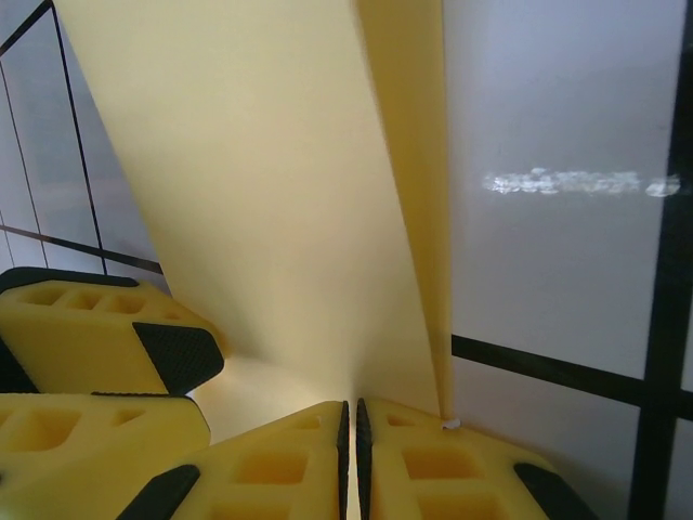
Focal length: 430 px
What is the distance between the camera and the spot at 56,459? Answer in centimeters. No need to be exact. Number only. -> 8
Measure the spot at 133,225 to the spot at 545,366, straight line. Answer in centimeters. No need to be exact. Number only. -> 15
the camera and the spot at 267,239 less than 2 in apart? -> No
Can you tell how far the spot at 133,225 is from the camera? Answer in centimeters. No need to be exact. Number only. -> 16
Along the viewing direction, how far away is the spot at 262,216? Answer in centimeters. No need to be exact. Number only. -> 10
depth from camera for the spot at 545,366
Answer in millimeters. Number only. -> 65
